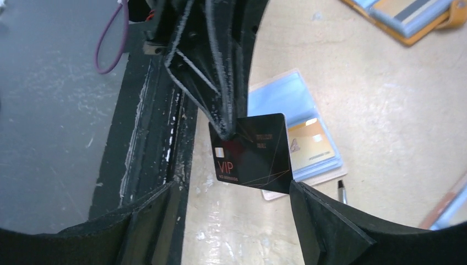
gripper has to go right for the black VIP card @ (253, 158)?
Yes.
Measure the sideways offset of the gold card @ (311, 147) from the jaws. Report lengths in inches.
Just about 3.6 in right.
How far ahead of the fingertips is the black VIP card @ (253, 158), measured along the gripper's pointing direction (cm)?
About 2.6 cm along the axis.
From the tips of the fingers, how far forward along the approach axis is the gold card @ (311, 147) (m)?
0.104 m or so.
